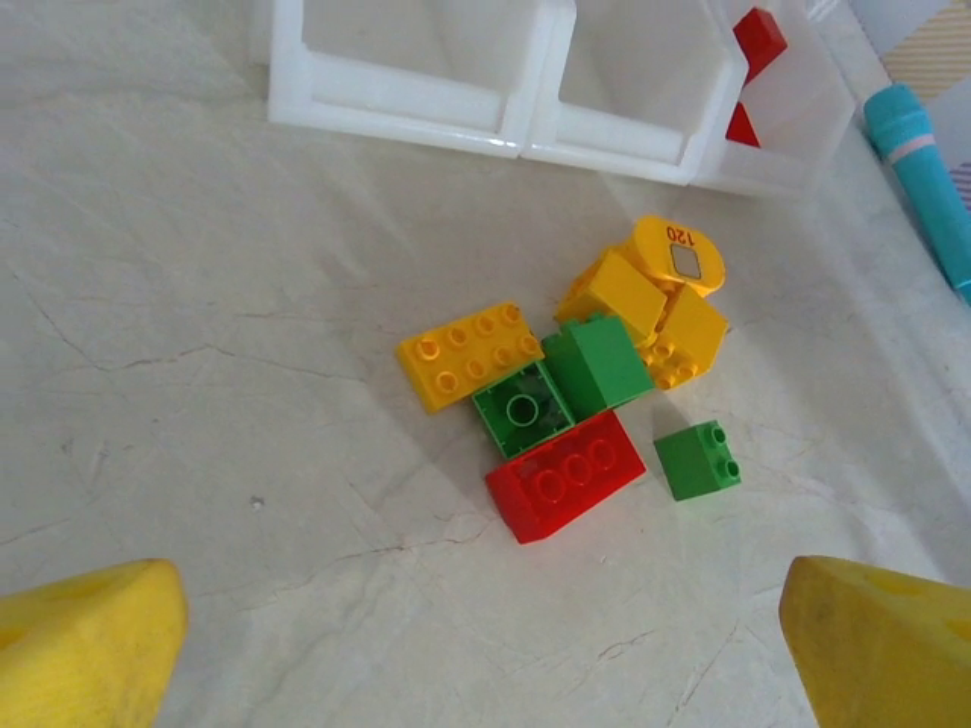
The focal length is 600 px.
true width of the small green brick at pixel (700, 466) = 0.03 m
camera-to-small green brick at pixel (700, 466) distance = 0.28 m
